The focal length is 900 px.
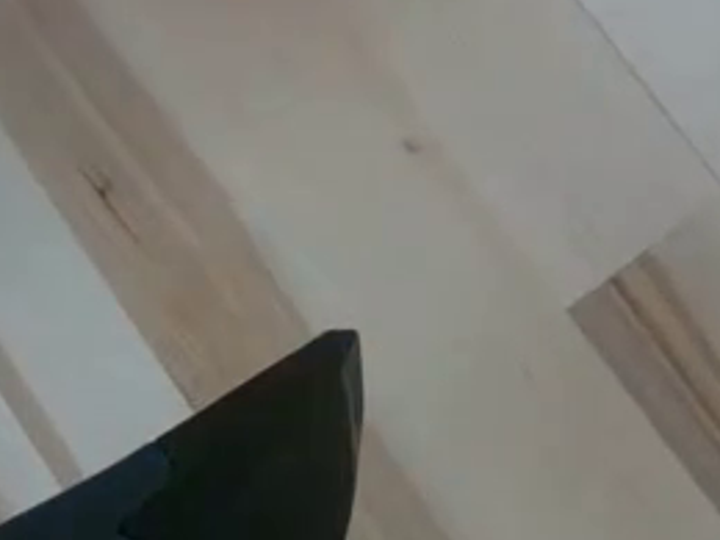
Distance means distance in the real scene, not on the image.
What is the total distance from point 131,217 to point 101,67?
1.52 inches

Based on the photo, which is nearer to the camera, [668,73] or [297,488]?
[297,488]

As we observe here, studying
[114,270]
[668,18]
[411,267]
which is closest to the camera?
[668,18]

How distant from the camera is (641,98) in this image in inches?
7.34

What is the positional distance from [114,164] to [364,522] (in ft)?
0.35

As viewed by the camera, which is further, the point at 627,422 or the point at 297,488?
the point at 627,422

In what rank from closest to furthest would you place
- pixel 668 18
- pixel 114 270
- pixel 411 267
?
1. pixel 668 18
2. pixel 411 267
3. pixel 114 270

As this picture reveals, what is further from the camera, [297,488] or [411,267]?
[411,267]

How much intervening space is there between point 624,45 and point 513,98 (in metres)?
0.03

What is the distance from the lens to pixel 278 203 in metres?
0.22

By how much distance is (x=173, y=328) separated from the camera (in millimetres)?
232

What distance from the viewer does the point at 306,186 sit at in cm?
21.7

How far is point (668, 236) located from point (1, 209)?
0.17 metres

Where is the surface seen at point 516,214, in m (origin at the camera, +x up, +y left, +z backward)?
(0.012, -0.035, -0.198)

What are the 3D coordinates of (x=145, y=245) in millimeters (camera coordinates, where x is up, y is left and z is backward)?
(7, 52, -233)

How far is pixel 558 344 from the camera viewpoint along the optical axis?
0.647 feet

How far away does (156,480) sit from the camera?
2.86 inches

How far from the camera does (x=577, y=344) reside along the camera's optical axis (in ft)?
0.64

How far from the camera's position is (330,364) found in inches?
3.76

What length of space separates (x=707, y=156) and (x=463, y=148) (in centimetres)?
5.4

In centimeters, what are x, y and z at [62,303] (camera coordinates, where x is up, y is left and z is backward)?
(-0.8, 7.5, -24.3)

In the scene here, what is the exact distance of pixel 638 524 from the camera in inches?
7.62

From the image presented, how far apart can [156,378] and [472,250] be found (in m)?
0.09
